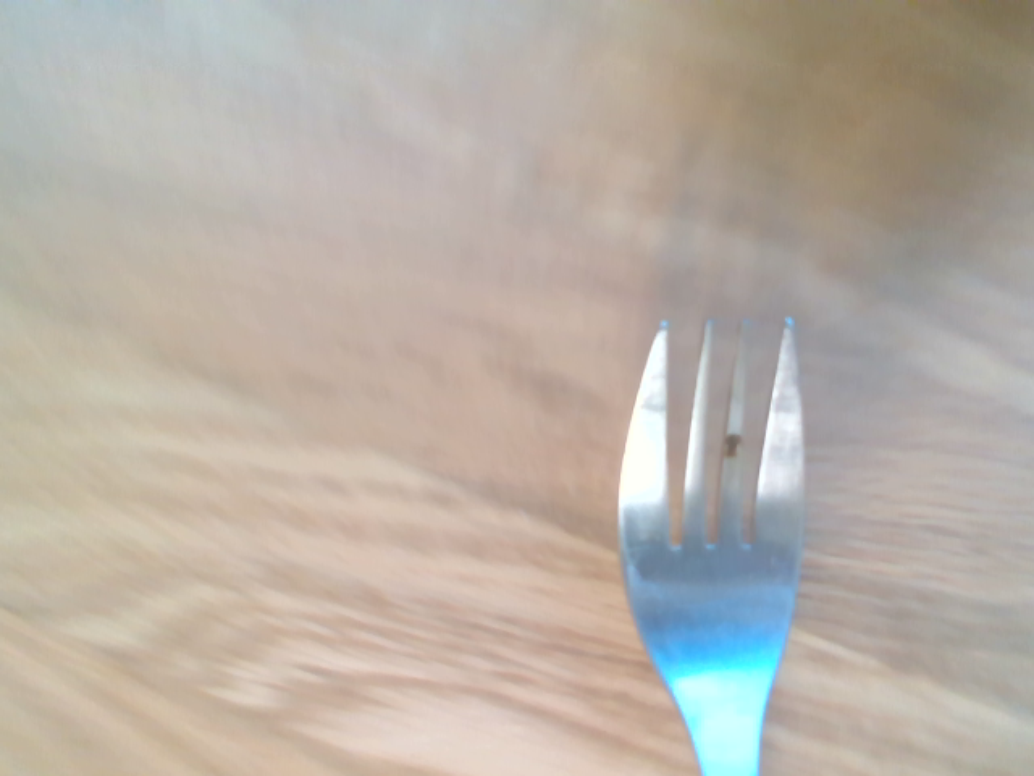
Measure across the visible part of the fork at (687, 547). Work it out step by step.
Physical size ~ 3.0 cm
Edges: (621, 547), (800, 547)
Apparent size = 800 - 621 = 179 px
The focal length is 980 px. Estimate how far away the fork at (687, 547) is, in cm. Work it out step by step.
Distance = focal length * physical size / apparent size = 980 * 3.0 / 179 = 16.4 cm
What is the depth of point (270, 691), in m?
0.17
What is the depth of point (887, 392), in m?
0.17
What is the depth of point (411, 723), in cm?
17.4
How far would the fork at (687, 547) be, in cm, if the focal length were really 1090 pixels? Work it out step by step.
Distance = focal length * physical size / apparent size = 1090 * 3.0 / 179 = 18.3 cm
